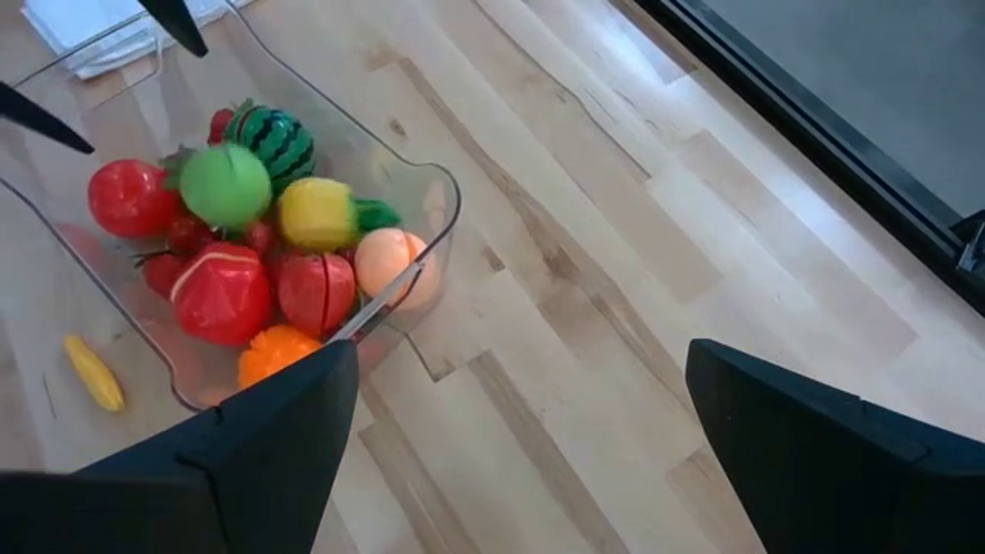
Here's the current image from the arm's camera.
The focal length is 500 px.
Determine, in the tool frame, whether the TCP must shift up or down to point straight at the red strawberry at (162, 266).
For pointing at the red strawberry at (162, 266), the required vertical shift in the gripper's own frame is down.
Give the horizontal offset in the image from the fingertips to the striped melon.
0.161 meters to the left, more or less.
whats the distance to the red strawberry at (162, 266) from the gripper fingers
Looks like 0.311 meters.
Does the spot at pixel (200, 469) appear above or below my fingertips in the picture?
The spot at pixel (200, 469) appears below the fingertips in the picture.
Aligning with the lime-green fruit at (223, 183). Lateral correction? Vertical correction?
Go 0.174 meters to the left and 0.001 meters up.
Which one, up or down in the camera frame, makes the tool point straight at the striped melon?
It's up.
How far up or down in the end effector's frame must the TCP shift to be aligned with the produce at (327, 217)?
In the gripper's frame, the vertical correction needed to align with the produce at (327, 217) is 0.024 meters down.
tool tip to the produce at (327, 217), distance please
The fingertips are 0.256 meters from the produce at (327, 217).
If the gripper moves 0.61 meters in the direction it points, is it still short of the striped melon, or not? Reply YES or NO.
NO.
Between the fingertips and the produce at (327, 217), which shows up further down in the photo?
In the photo, the fingertips appear further down.
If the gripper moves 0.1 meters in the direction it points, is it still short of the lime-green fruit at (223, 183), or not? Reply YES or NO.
YES.
